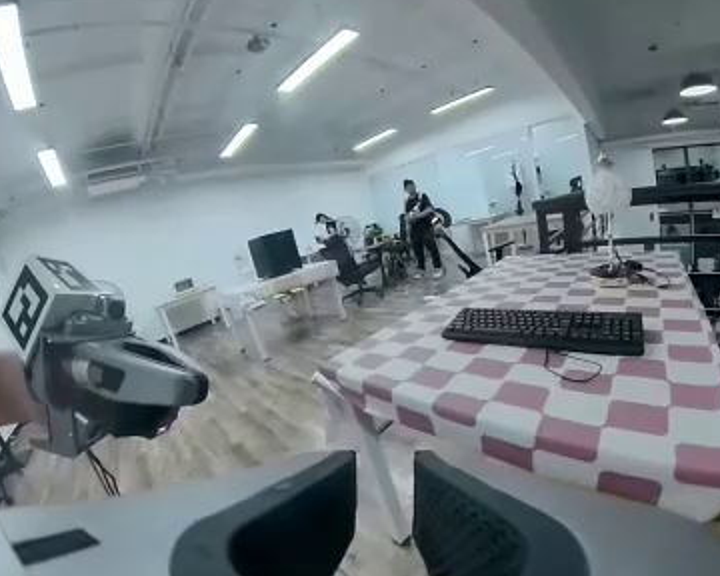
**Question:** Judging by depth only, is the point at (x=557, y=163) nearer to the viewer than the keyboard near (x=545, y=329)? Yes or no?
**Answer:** no

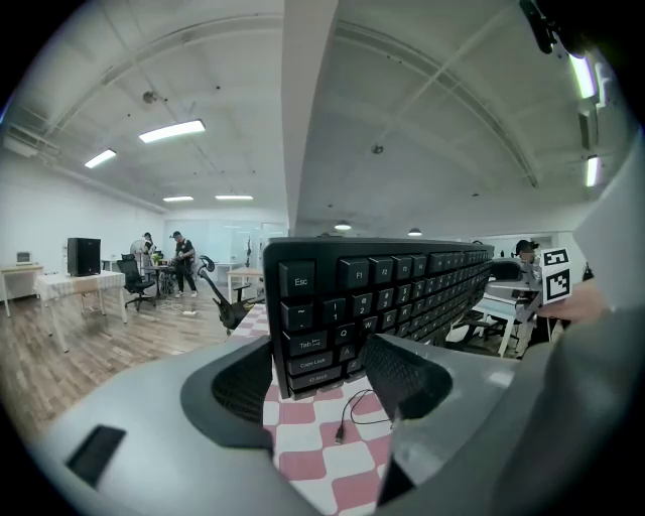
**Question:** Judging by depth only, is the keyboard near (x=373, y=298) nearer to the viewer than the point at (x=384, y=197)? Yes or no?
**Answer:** yes

